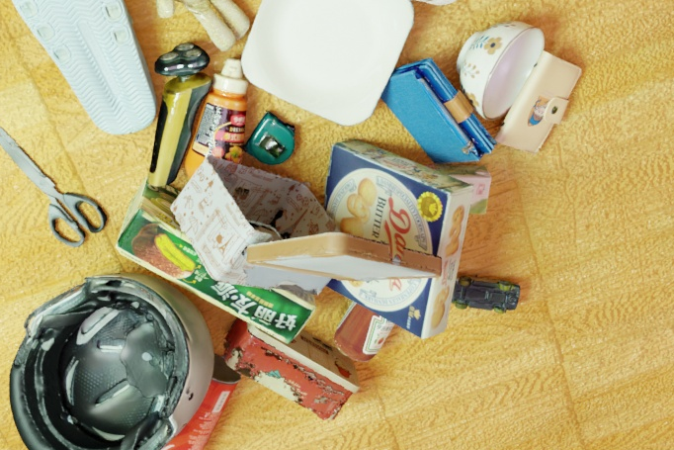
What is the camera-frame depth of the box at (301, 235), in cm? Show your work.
Edges: (173, 202), (436, 276)
Physical size across the view: about 29.5 cm
Apparent size = sqrt((436 - 173)^2 + (276 - 202)^2) = 273 px
Focal length: about 910 px
Distance = focal length * physical size / apparent size = 910 * 29.5 / 273 = 98.3 cm
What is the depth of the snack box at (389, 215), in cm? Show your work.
Edges: (398, 155), (398, 326)
Physical size across the view: about 19.8 cm
Apparent size = 326 - 155 = 171 px
Distance = focal length * physical size / apparent size = 910 * 19.8 / 171 = 105.4 cm
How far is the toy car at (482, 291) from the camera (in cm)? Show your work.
Edges: (454, 290), (519, 298)
Physical size across the view: about 8.4 cm
Apparent size = sqrt((519 - 454)^2 + (298 - 290)^2) = 65 px
Distance = focal length * physical size / apparent size = 910 * 8.4 / 65 = 117.6 cm
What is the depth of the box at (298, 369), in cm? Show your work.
Edges: (229, 328), (353, 394)
Physical size across the view: about 17.9 cm
Apparent size = sqrt((353 - 229)^2 + (394 - 328)^2) = 140 px
Distance = focal length * physical size / apparent size = 910 * 17.9 / 140 = 116.3 cm
